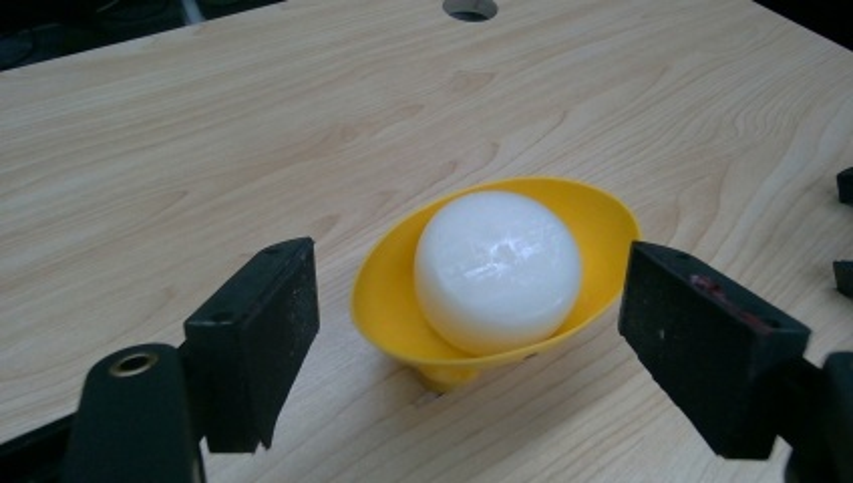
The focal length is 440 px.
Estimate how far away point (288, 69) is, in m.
0.328
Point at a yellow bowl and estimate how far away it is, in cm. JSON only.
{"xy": [389, 318], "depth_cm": 17.5}
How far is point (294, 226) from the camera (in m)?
0.247
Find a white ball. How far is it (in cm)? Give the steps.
Position in the image: (499, 256)
Endpoints: (418, 290), (576, 250)
Size in the image = √((576 − 418)² + (290 − 250)²) = 163 px
True size ≈ 6.3 cm
Depth = focal length × true size ÷ size in the image = 440 × 6.3 ÷ 163 = 17.0 cm
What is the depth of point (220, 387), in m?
0.066
